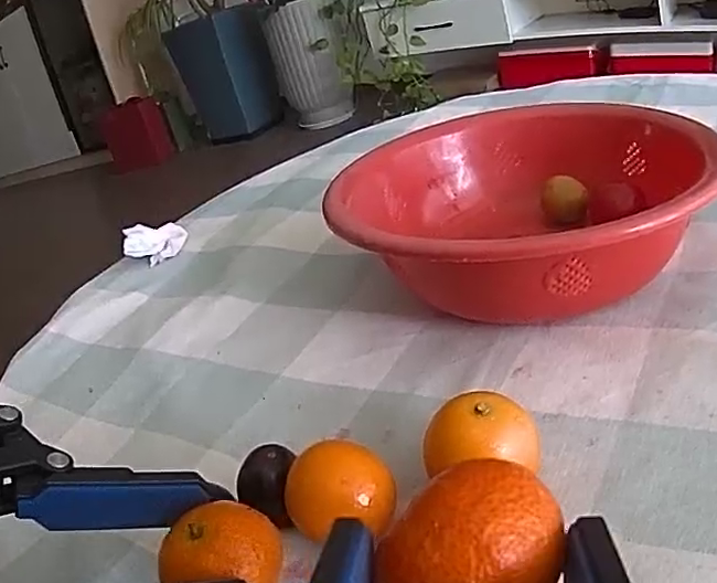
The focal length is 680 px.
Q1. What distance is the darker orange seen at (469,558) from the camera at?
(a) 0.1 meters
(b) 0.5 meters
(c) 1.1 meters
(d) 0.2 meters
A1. (a) 0.1 meters

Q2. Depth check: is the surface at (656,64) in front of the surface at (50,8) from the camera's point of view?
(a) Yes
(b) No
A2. (a) Yes

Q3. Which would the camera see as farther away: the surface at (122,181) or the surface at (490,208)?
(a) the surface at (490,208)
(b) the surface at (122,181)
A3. (b) the surface at (122,181)

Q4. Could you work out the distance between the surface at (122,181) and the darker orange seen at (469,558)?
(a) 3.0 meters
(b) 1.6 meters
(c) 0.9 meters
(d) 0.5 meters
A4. (a) 3.0 meters

